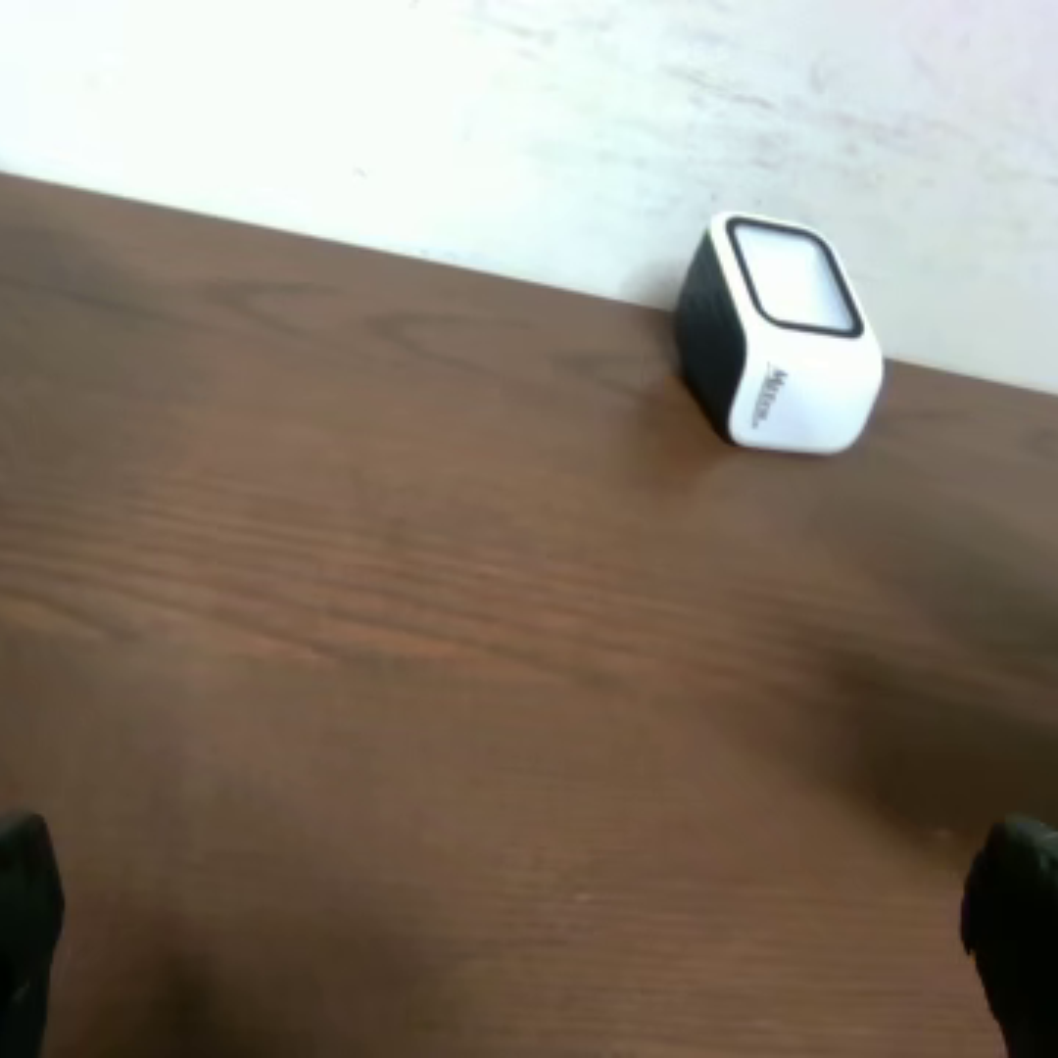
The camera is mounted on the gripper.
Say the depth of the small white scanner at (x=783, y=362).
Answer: Somewhere near 484 mm.
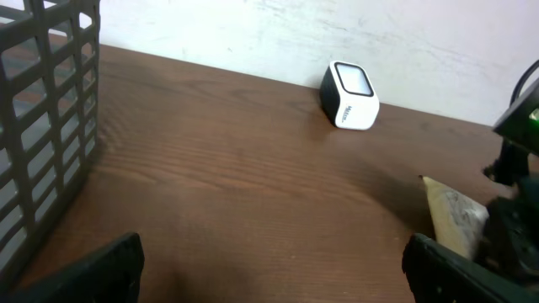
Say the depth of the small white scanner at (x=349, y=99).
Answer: Somewhere near 483 mm.
